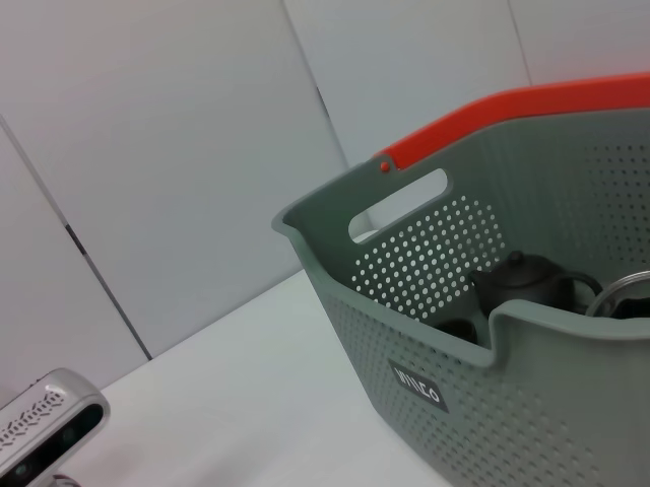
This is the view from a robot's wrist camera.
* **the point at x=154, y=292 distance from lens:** 0.860 metres
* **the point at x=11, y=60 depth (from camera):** 0.732 metres
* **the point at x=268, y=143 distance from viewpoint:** 0.878 metres
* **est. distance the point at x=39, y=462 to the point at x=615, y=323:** 0.348 metres
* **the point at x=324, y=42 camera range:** 0.841 metres
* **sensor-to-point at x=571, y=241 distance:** 0.570 metres
